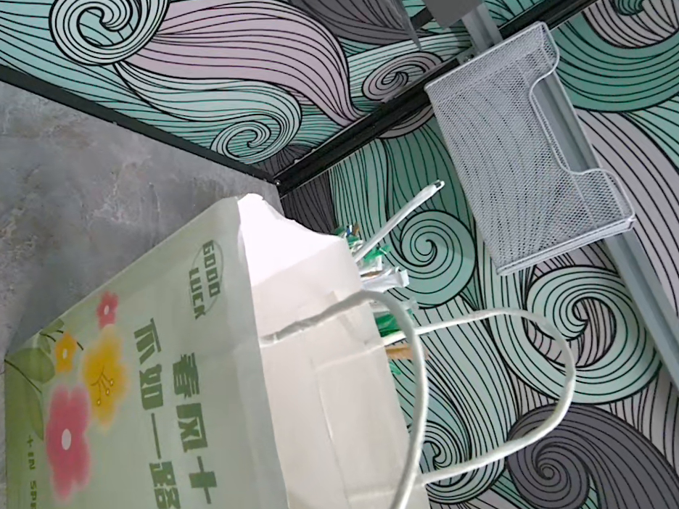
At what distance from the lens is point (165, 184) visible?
2.001 feet

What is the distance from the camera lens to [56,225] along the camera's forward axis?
43.5 cm

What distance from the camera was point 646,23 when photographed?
0.75 m

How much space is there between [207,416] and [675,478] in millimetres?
671

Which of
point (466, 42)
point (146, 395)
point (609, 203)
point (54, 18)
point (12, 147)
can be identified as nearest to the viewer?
point (146, 395)

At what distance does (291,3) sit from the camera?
0.60 meters

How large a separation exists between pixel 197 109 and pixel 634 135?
575mm

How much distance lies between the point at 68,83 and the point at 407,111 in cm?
53.5

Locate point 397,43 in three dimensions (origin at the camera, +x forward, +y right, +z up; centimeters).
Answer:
(74.5, 7.1, 28.1)

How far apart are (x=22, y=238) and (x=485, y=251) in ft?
2.10

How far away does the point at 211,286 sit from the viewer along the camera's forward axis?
0.23 metres

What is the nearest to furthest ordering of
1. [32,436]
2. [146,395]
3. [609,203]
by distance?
[146,395] < [32,436] < [609,203]

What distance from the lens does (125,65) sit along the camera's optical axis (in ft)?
1.83

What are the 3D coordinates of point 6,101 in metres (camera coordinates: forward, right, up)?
(0.435, -0.339, 0.148)

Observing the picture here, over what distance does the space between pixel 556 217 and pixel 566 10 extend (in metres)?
0.29

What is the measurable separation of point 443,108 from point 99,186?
483 mm

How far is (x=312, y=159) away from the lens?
2.994ft

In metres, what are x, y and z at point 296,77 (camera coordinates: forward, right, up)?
(0.721, -0.070, 0.241)

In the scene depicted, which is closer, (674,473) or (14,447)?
(14,447)

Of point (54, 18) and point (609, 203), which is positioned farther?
point (609, 203)

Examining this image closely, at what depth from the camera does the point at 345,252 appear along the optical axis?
1.085 feet

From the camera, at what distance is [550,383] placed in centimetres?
75.1

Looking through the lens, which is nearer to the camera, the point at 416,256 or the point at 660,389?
the point at 660,389
